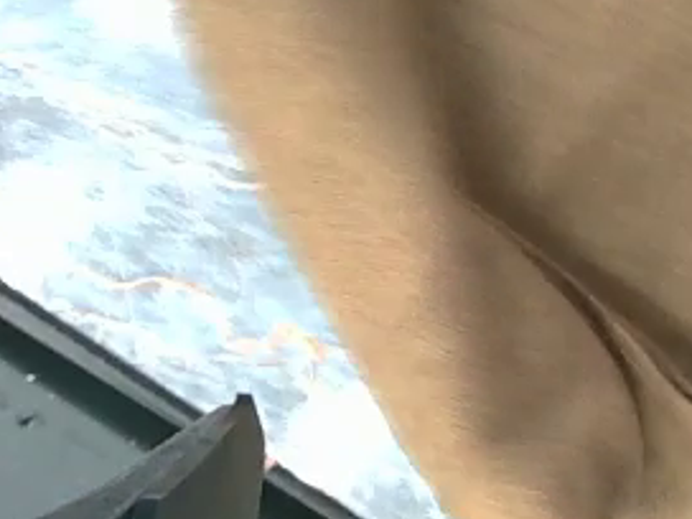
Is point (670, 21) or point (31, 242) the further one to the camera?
point (31, 242)

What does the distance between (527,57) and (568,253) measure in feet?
0.160

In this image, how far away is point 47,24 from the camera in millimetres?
243

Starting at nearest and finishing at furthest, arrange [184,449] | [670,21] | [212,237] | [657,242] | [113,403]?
[184,449]
[670,21]
[657,242]
[212,237]
[113,403]

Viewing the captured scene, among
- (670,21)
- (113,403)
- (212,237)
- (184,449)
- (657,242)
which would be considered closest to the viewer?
(184,449)

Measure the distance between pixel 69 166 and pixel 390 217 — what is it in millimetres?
98

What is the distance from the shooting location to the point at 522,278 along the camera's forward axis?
217mm

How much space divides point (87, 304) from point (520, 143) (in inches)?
4.99

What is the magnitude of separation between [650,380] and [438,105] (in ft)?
0.284

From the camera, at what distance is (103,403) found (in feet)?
0.974

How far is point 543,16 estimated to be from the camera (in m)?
0.210

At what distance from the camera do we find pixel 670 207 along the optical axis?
0.222 meters

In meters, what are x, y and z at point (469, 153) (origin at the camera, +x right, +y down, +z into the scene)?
(0.029, -0.024, 0.229)

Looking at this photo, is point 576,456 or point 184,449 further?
point 576,456

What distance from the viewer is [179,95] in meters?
0.243

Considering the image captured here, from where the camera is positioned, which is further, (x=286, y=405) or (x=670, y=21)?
(x=286, y=405)

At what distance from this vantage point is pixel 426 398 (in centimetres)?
21.0

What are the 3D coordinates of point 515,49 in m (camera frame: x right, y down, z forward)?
(0.037, -0.046, 0.215)

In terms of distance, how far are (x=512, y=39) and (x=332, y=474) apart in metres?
0.137

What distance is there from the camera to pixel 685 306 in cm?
23.2

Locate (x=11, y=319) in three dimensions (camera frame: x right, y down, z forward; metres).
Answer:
(-0.091, 0.017, 0.290)

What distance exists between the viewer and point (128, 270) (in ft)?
0.888

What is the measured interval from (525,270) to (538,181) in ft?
0.075
